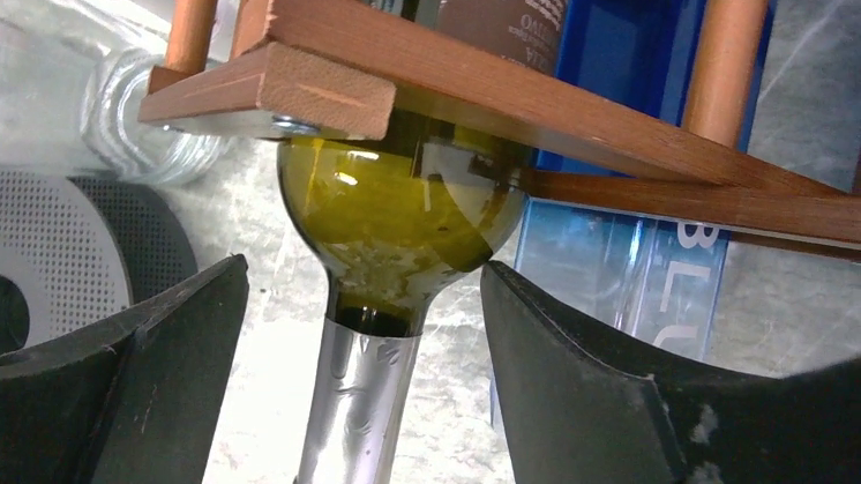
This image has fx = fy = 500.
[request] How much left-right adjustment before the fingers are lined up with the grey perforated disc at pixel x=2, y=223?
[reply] 8.6 inches left
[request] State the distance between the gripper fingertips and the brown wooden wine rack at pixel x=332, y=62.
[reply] 3.5 inches
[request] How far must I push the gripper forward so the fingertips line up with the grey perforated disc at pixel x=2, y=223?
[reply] 3.8 inches
